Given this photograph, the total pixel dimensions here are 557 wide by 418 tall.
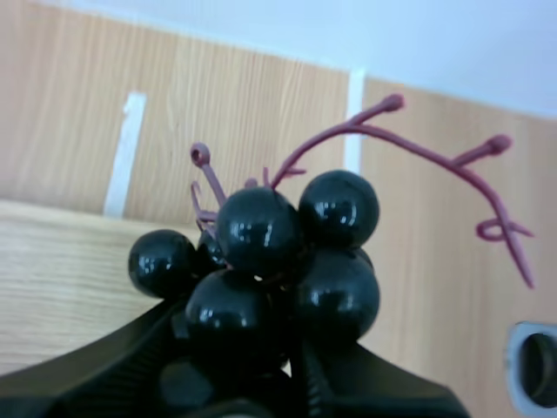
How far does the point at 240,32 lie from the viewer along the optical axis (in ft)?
0.820

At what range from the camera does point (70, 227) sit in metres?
0.207

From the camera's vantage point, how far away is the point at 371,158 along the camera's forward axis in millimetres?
269

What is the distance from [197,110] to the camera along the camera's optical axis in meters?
0.248

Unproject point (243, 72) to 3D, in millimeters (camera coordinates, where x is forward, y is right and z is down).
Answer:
(260, -29, -108)

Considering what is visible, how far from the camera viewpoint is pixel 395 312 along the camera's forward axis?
25.0 centimetres

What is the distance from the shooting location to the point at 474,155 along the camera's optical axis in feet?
0.935

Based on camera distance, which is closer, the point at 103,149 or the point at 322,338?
the point at 322,338

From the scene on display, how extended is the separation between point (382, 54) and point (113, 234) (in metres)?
0.232

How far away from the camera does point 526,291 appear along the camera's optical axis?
0.907ft

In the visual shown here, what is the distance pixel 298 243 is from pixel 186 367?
0.041 metres

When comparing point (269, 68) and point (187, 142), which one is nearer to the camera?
point (187, 142)

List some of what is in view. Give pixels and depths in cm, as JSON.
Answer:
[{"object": "bare reddish stem", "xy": [418, 148], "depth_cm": 27.5}]

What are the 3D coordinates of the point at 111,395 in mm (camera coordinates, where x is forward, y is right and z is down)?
(61, -31, 34)

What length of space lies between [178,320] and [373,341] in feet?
0.617

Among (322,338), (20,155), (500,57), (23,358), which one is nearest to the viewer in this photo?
(322,338)

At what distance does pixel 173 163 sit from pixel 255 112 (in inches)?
2.84

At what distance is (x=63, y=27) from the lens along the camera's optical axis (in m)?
0.239
